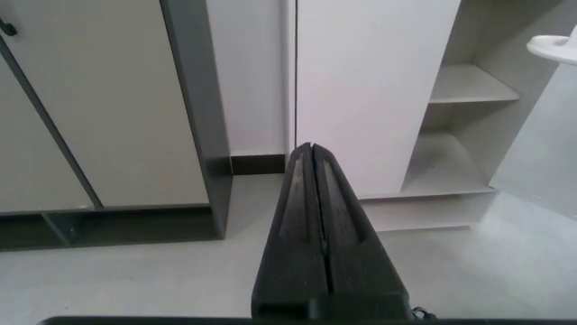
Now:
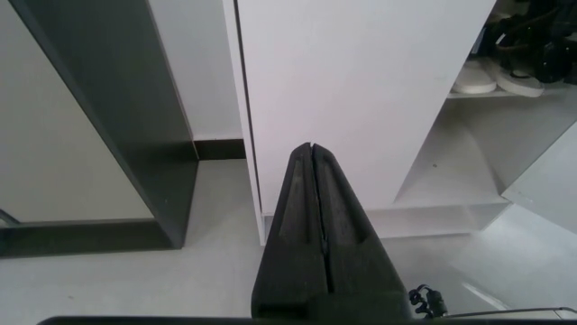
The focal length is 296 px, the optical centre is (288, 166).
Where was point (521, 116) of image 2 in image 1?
[493, 120]
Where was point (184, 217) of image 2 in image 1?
[225, 215]
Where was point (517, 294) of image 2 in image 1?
[515, 273]
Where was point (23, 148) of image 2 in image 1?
[132, 135]
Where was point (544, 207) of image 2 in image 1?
[522, 189]
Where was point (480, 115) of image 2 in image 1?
[464, 127]
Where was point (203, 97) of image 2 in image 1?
[242, 119]
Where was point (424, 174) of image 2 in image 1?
[424, 172]
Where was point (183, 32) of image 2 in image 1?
[234, 67]
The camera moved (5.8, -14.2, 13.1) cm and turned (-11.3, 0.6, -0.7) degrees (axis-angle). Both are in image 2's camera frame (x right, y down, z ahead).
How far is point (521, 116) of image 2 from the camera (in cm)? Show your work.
Same point in image 1: (493, 120)
Lens distortion: small
With the camera's turn undone = (493, 120) rotated by (11.3, -0.6, 0.7) degrees = (500, 61)
Disparity in y = 61 - 116 = -55 px
Pixels from centre = 61 - 166 = -105 px
Depth = (focal length * move down - pixels from centre * move ahead) / disparity = (296 * (-14.2) - (-105) * 13.1) / (-55) = (-4203.2 - (-1375.5)) / (-55) = -2827.7 / (-55) = 51.4 cm
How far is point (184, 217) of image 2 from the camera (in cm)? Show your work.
Same point in image 1: (225, 215)
Lens distortion: small
With the camera's turn undone = (225, 215) rotated by (11.3, -0.6, 0.7) degrees = (222, 155)
Disparity in y = 155 - 217 = -62 px
Pixels from centre = 155 - 166 = -11 px
Depth = (focal length * move down - pixels from centre * move ahead) / disparity = (296 * (-14.2) - (-11) * 13.1) / (-62) = (-4203.2 - (-144.1)) / (-62) = -4059.1 / (-62) = 65.5 cm
